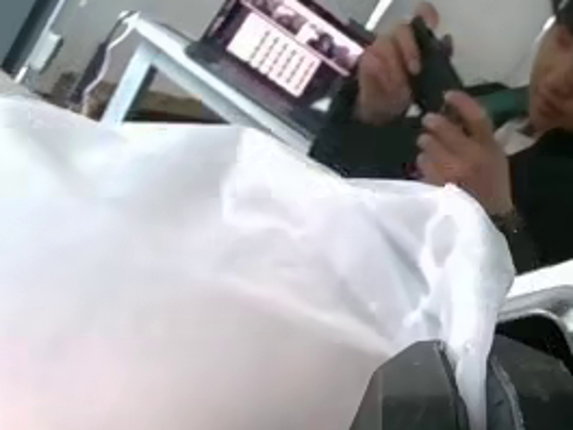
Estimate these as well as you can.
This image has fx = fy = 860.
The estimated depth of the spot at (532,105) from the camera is 103.9 centimeters.
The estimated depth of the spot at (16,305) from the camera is 9.8 centimeters.
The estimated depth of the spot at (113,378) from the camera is 9.4 centimeters.
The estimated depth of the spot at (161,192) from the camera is 12.3 centimeters.
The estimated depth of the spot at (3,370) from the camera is 9.2 centimeters.
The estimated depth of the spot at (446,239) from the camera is 10.5 centimeters.
